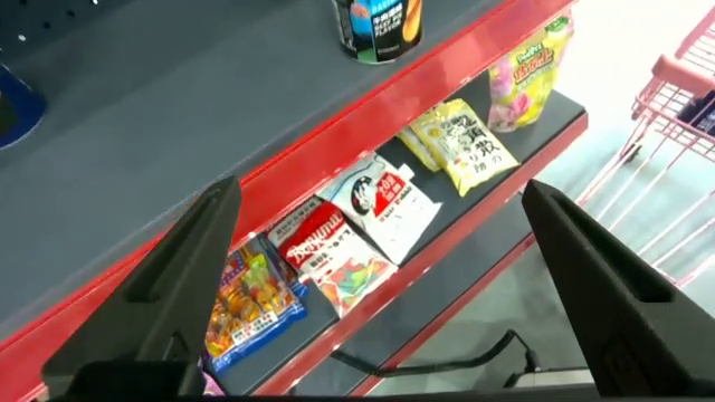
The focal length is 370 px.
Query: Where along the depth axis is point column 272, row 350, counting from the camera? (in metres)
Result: About 0.580m
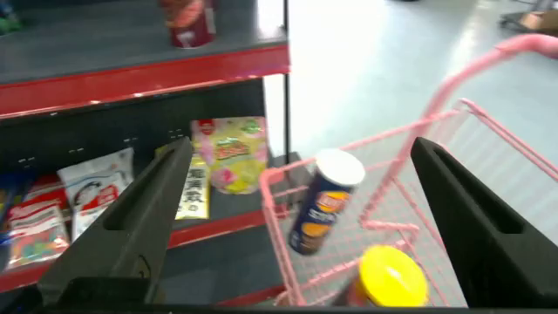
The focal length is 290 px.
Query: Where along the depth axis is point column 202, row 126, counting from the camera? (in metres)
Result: About 0.647m
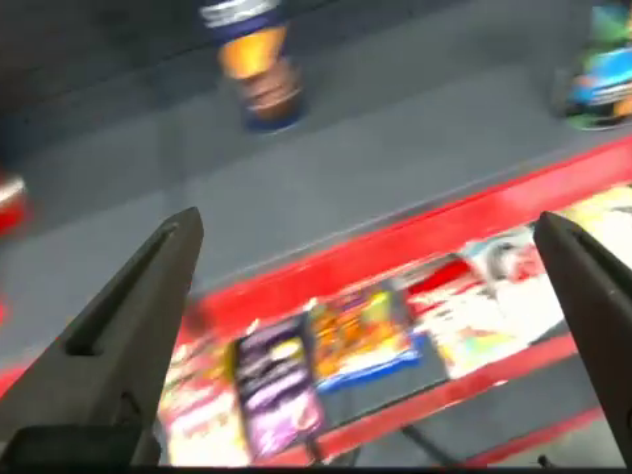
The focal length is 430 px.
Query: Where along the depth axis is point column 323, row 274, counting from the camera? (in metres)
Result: About 0.334m
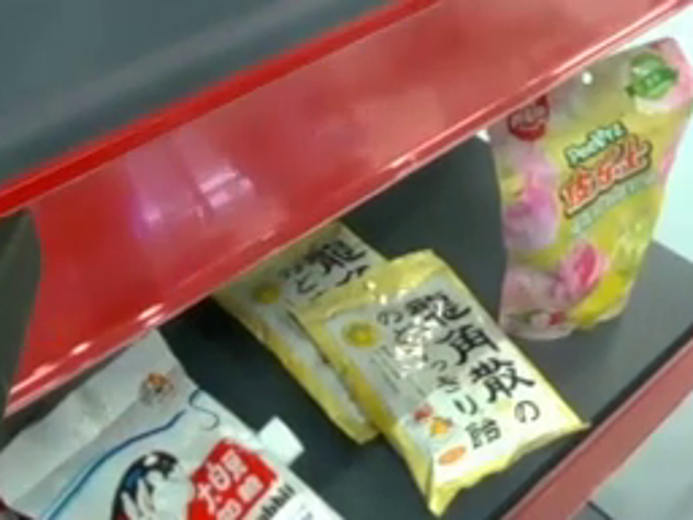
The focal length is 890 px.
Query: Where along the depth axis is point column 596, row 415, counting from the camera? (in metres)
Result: About 0.628m
